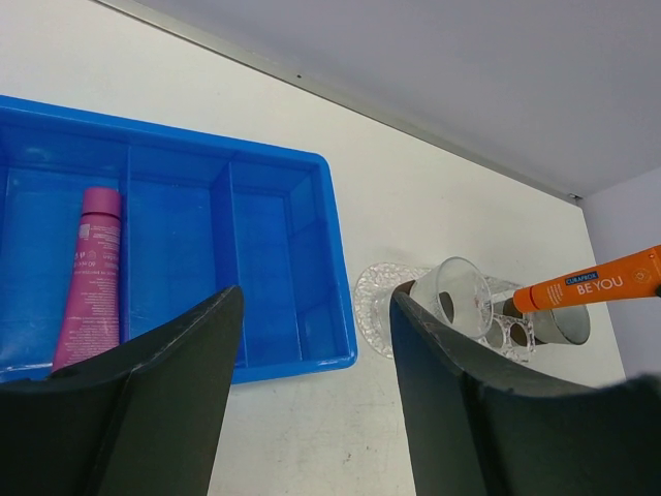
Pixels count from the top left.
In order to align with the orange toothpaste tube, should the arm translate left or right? The answer is right.
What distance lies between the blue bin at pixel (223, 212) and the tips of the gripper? 24.2 centimeters from the fingertips.
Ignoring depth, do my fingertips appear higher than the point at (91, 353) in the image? Yes.
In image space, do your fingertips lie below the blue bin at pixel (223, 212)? Yes.
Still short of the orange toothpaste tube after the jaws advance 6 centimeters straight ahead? Yes.
